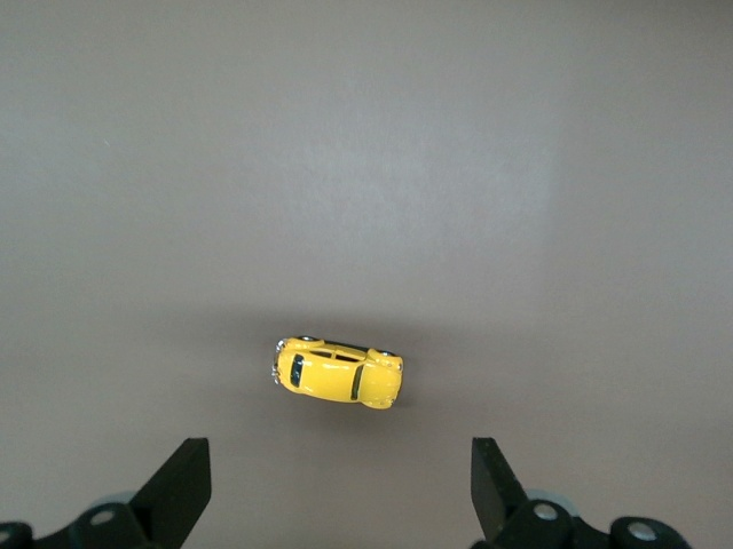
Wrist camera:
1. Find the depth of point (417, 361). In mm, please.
387 mm
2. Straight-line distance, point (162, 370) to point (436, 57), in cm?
35.4 cm
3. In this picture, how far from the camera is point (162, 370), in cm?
38.7 cm
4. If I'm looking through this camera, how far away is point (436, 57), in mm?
362 mm
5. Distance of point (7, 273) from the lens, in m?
0.379 m
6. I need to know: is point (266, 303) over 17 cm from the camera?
Yes
